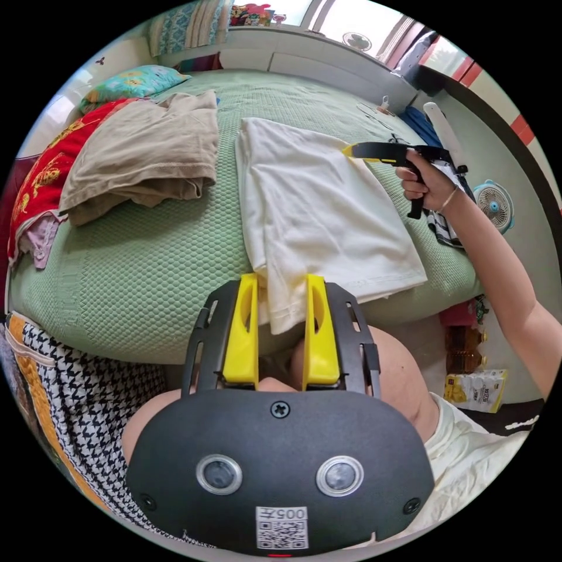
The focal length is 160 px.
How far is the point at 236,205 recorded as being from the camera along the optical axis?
0.216m

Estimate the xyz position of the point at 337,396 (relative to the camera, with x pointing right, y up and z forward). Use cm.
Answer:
(1.9, -4.0, 5.0)

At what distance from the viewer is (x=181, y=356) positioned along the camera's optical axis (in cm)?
19.5

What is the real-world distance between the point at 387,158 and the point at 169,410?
1.218ft

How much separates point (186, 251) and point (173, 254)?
1.8 cm

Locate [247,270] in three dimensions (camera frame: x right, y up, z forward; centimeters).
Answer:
(-4.4, 1.7, 19.8)

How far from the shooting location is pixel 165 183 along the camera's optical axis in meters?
0.164

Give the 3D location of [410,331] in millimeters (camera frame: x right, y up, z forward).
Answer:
(889, -328, 933)

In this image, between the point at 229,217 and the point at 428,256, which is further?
the point at 428,256

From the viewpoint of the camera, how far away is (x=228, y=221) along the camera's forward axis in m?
0.210

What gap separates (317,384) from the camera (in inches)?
2.50

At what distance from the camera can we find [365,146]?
199 millimetres

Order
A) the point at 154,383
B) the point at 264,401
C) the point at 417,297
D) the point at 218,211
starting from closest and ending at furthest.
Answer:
the point at 264,401, the point at 218,211, the point at 417,297, the point at 154,383

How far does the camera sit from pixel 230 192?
21.6 centimetres

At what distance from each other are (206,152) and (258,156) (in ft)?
0.257

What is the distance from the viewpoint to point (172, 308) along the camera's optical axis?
17.4cm

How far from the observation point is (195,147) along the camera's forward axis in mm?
156

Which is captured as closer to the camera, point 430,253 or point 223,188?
point 223,188

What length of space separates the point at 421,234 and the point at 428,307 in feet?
0.594

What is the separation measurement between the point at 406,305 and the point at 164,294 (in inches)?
15.72

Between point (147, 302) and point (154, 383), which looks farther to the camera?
point (154, 383)

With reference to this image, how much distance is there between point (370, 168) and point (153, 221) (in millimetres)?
463

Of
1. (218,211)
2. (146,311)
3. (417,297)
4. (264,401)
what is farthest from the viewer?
(417,297)
